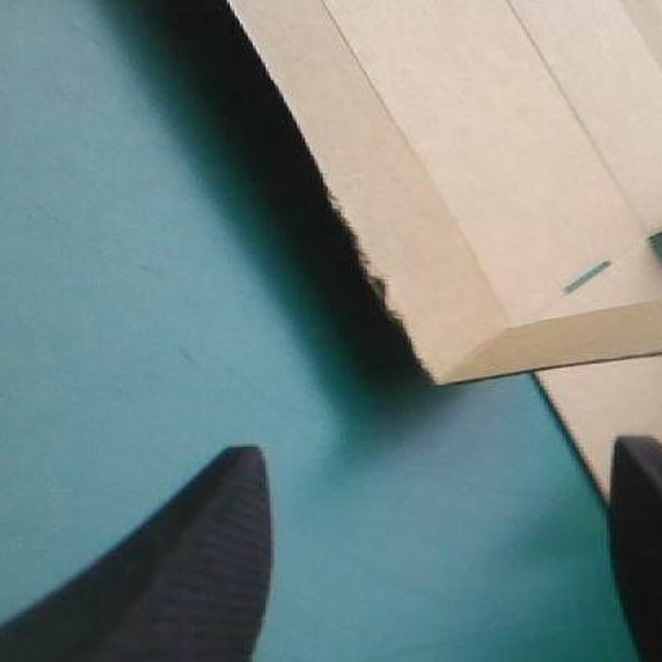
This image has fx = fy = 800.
I need to line up with the box at pixel x=455, y=147. How far sideways (inches)?
right: 0.5

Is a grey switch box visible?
no

